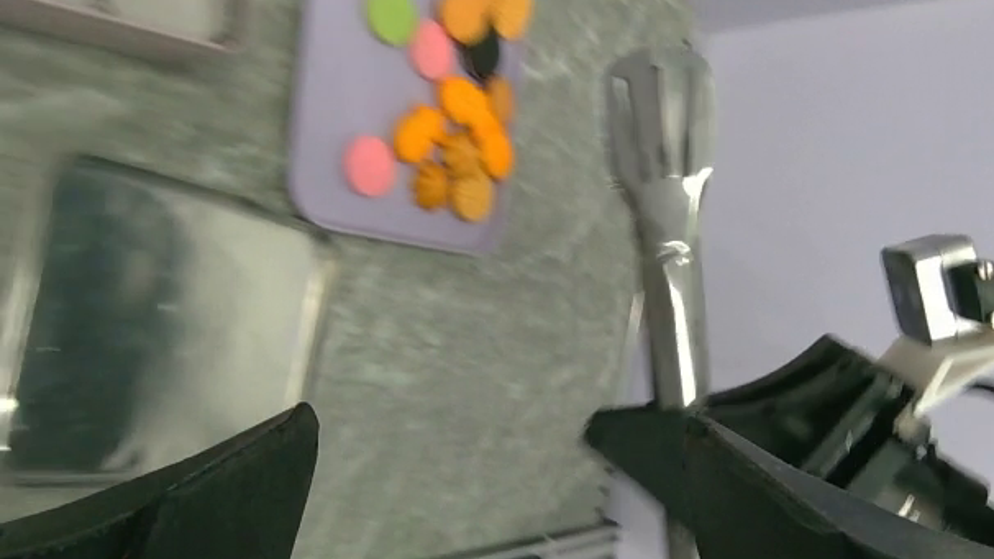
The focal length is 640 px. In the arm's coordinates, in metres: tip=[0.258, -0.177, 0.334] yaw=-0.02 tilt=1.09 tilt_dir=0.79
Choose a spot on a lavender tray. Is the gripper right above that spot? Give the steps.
Lavender tray: pixel (358, 82)
Where the gripper would land: (36, 312)
Gap right in the image ≈ 0.211 m
Gap up in the image ≈ 0.152 m
Image right, in the arm's axes = (cos(yaw), sin(yaw)) = (cos(-0.02), sin(-0.02)) = (1.000, -0.020)
Image up, in the arm's axes = (-sin(yaw), cos(yaw)) = (0.020, 1.000)
Move = gap right · image right + gap up · image up = 0.211 · (1.000, -0.020) + 0.152 · (0.020, 1.000) = (0.214, 0.148) m
New position = tip + move = (0.258, -0.177) + (0.214, 0.148) = (0.472, -0.029) m
Distance to move = √(0.214² + 0.148²) = 0.260 m
Lined up (within 0.02 m)? 0.260 ≥ 0.02, so no
